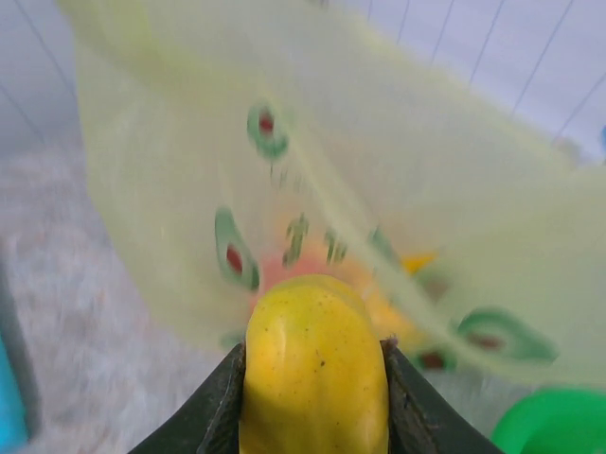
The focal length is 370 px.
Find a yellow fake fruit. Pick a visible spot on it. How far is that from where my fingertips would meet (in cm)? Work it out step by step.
Where the fingertips would meet: pixel (314, 362), depth ~ 9.5 cm
Yellow fake fruit: pixel (314, 374), depth ~ 7.6 cm
Ahead = object depth - fingertip depth = 7.6 - 9.5 = -1.9 cm
Right of the fingertips ~ 0.0 cm
Down from the fingertips ~ -0.5 cm
Straight-line distance = sqrt(ahead**2 + right**2 + down**2) = sqrt((-1.9)**2 + 0.0**2 + (-0.5)**2) = 2.0 cm
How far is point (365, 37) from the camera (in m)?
0.633
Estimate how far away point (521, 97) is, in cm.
51.9
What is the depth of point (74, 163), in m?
0.469
